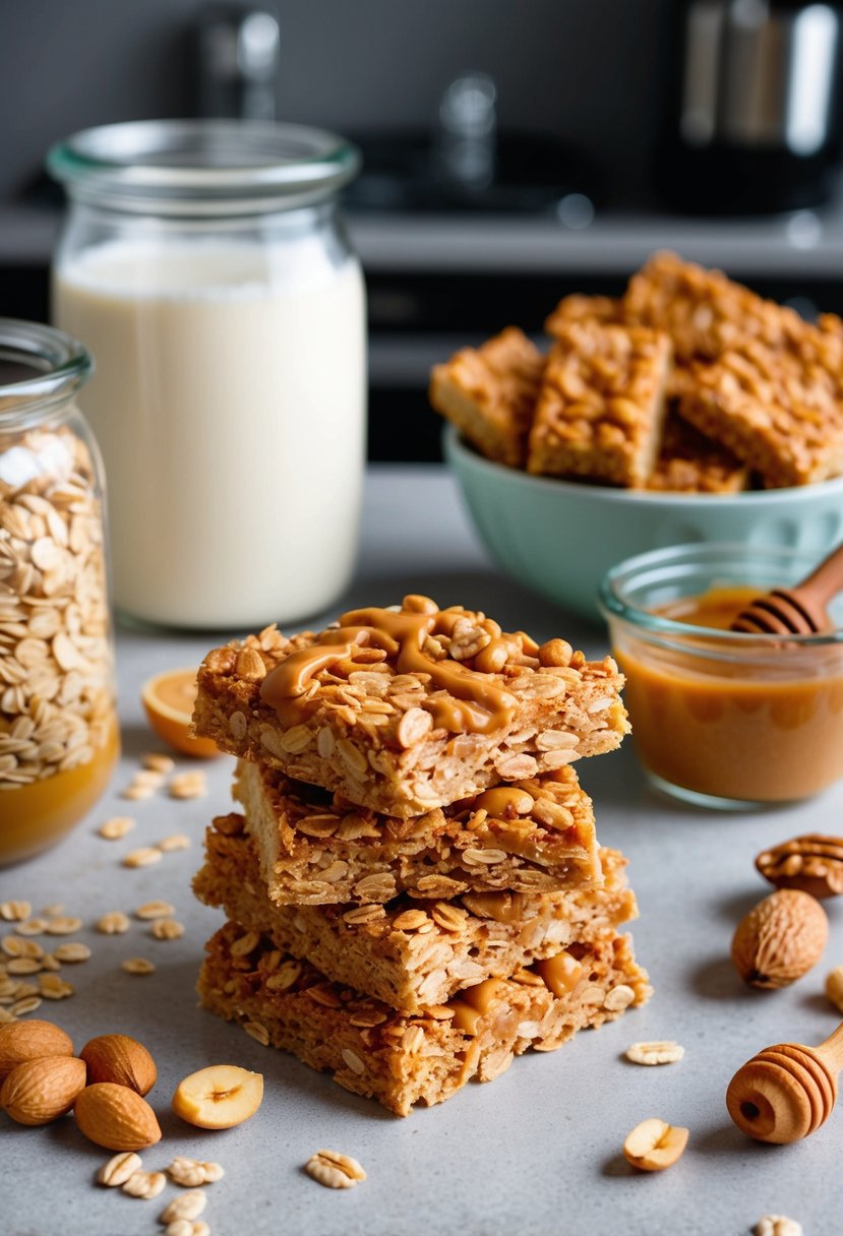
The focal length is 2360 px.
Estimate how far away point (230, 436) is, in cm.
68.0
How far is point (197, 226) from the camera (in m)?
0.68
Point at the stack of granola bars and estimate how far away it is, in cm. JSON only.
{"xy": [413, 848], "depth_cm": 49.9}
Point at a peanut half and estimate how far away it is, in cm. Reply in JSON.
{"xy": [219, 1097], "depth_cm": 50.0}
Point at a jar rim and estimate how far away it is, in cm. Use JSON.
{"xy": [202, 165], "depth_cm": 73.8}
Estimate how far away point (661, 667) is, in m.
0.61
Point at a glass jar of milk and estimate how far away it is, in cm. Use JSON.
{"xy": [219, 362], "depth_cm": 67.1}
